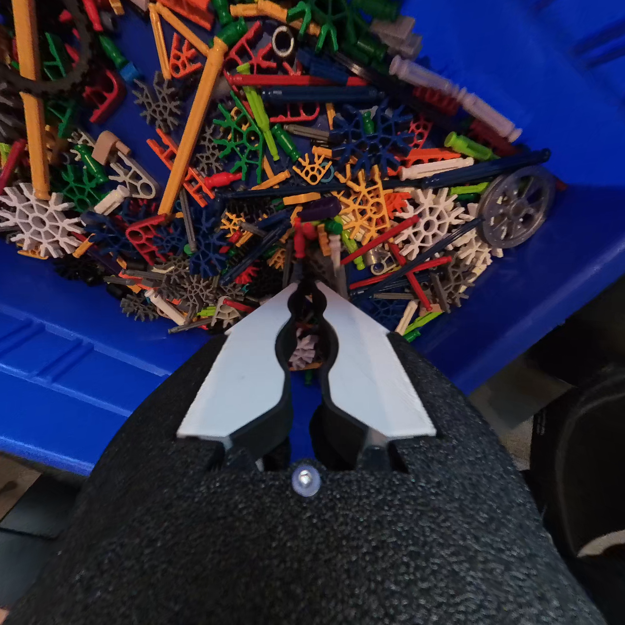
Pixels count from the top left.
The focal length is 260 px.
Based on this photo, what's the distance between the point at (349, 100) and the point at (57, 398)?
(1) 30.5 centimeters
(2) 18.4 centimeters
(2)
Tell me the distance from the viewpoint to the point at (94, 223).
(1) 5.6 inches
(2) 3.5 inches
(1)
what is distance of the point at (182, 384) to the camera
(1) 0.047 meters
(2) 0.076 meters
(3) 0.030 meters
(2)
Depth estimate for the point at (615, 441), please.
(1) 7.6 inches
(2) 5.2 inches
(2)
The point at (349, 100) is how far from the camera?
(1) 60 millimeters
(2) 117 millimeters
(2)
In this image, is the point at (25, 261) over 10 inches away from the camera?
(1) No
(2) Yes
(1)
